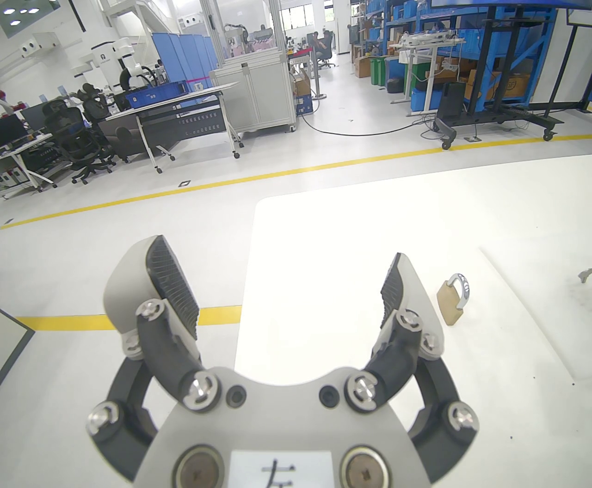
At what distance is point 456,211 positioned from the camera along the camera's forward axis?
1.302 ft

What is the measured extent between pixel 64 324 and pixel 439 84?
418.9cm

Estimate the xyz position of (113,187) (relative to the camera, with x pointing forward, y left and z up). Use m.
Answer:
(2.764, 2.252, 0.735)

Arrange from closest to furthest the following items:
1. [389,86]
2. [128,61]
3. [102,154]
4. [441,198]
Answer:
[441,198]
[128,61]
[102,154]
[389,86]

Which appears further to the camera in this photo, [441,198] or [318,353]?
[441,198]

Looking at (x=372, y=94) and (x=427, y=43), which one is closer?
(x=427, y=43)

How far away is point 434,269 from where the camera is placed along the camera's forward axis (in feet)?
1.06

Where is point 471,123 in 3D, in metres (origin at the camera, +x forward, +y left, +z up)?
(1.996, -1.756, 1.159)

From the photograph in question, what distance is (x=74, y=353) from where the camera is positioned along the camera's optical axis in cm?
113.9

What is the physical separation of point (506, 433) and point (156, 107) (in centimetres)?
330.1

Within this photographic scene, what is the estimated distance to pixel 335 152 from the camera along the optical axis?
231.0cm

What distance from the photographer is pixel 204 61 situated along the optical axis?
595.7cm

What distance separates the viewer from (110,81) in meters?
2.96

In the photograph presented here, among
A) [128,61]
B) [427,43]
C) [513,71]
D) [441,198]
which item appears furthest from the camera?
[128,61]

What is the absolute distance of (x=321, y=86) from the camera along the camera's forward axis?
489.0 centimetres

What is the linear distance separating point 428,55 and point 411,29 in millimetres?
1679

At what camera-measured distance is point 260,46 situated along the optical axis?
262.0cm

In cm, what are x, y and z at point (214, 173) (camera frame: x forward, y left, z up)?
(247.0, 82.2, 79.5)

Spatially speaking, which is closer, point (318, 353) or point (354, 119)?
point (318, 353)

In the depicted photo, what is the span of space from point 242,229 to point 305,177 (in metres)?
0.81

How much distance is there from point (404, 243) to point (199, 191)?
221.3 centimetres

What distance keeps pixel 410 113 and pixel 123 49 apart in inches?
154.23

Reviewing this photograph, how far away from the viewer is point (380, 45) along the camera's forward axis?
4.81 metres
